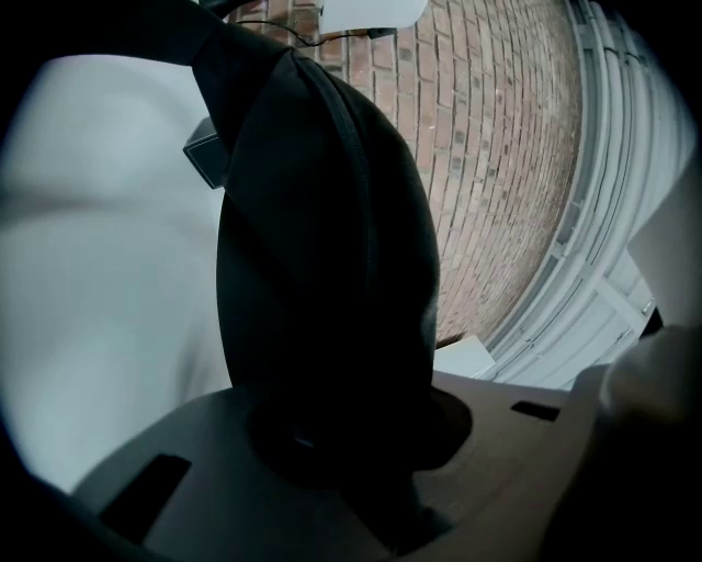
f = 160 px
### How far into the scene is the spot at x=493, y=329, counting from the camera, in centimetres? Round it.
134 cm

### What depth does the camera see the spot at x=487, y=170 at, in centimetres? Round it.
40 cm

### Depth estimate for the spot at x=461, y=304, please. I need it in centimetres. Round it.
84 cm

